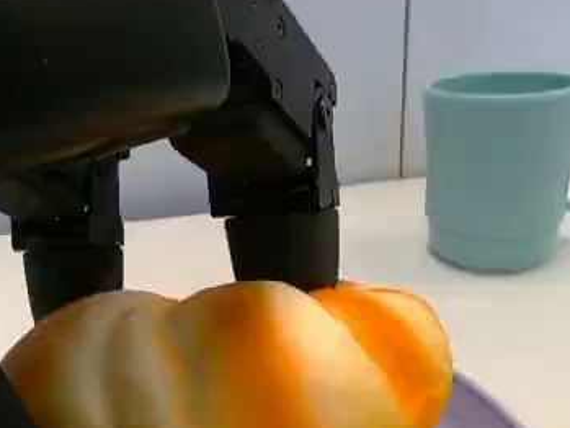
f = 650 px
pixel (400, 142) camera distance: 0.532 m
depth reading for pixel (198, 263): 0.400 m
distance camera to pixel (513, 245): 0.368 m
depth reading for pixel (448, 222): 0.379 m
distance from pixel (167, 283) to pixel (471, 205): 0.178 m
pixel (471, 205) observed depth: 0.363 m
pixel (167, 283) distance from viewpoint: 0.376 m
